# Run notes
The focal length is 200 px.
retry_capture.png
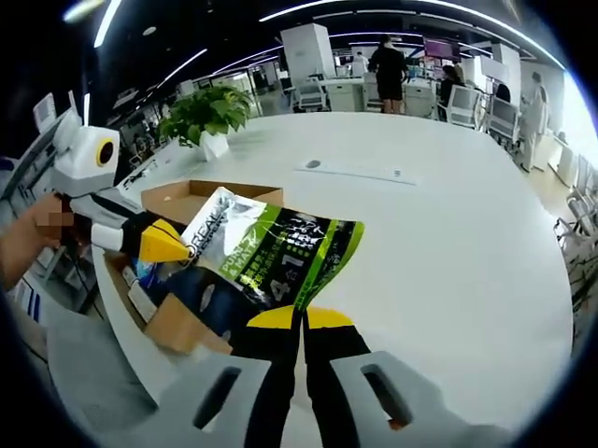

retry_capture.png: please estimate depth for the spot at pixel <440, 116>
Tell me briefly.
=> Looks like 1698 millimetres.
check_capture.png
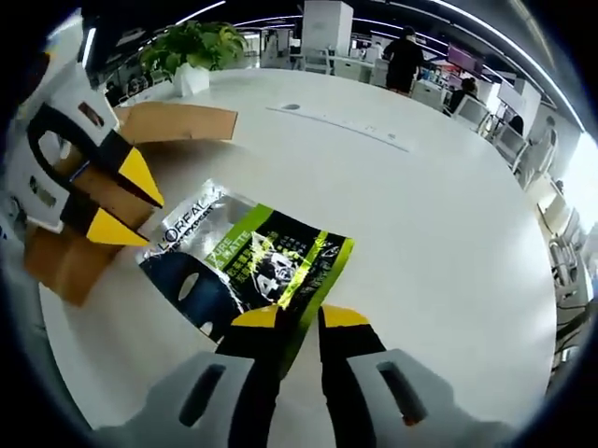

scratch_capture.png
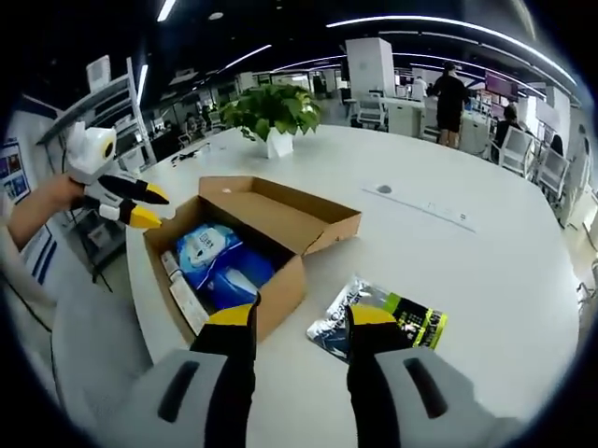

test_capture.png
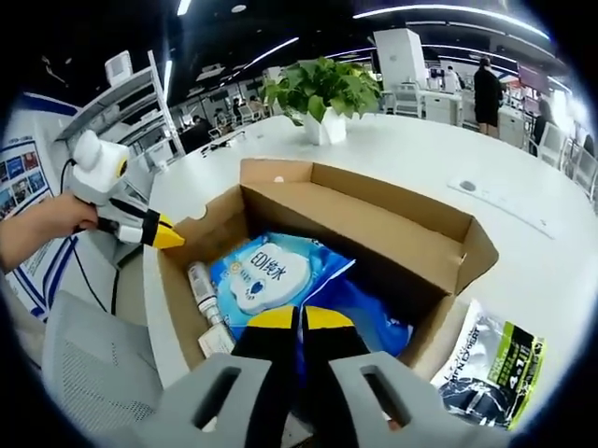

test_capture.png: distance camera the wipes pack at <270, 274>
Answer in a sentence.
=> It's roughly 159 millimetres from the lens.
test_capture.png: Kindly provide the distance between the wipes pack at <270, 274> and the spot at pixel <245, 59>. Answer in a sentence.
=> My estimate is 6499 millimetres.
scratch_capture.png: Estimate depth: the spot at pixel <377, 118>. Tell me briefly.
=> Estimated at 2619 millimetres.
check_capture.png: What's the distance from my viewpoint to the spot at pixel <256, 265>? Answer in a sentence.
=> Its depth is about 142 millimetres.
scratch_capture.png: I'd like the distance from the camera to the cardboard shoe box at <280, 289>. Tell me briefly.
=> Roughly 206 millimetres.
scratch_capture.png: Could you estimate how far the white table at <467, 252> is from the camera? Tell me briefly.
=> Close to 261 millimetres.
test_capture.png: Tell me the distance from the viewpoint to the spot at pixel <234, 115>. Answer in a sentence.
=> I'd say 5246 millimetres.
